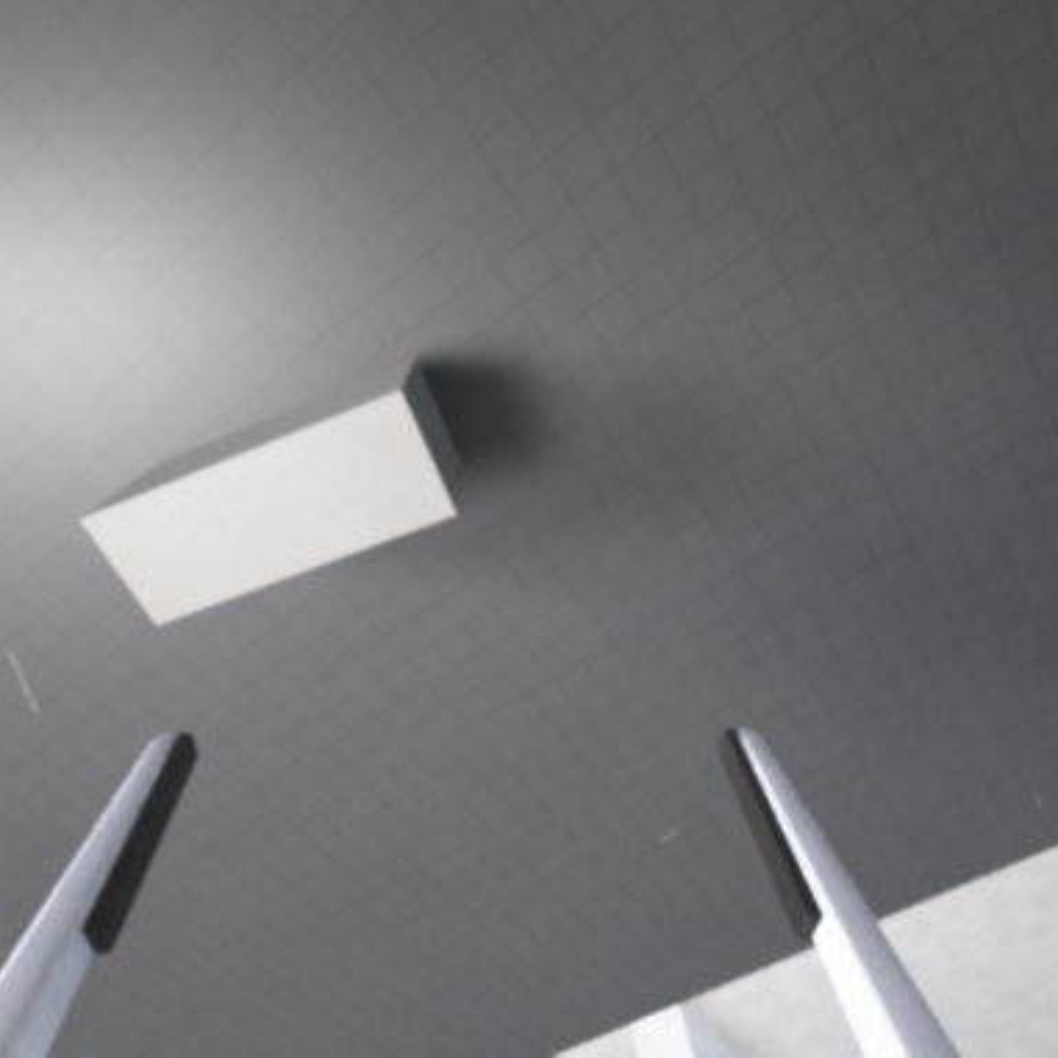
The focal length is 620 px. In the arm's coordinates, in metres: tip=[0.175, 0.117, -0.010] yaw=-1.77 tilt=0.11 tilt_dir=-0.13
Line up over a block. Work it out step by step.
Block: at (281, 495)
Spot straight below the gripper: (465, 525)
Offset right in the picture: about -0.034 m
Offset up in the picture: about 0.021 m
Picture right, in the arm's axes = (cos(yaw), sin(yaw)) = (cos(-1.77), sin(-1.77)) = (-0.198, -0.980)
Picture up, in the arm's axes = (-sin(yaw), cos(yaw)) = (0.980, -0.198)
Move = offset right * picture right + offset up * picture up = -0.034 * (-0.198, -0.980) + 0.021 * (0.980, -0.198) = (0.027, 0.029) m
Target = tip + move = (0.175, 0.117) + (0.027, 0.029) = (0.202, 0.146) m
Length of the move = sqrt(0.027^2 + 0.029^2) = 0.040 m
Lined up before the move (within 0.02 m)? 0.040 >= 0.02, so no
